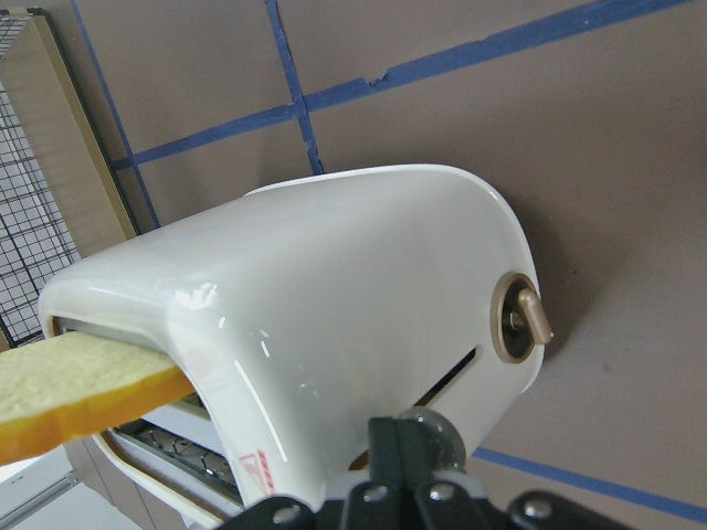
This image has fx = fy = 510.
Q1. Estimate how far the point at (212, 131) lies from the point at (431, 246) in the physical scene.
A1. approx. 250mm

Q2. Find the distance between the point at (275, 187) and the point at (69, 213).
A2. approx. 392mm

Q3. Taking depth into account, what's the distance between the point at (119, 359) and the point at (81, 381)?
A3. approx. 20mm

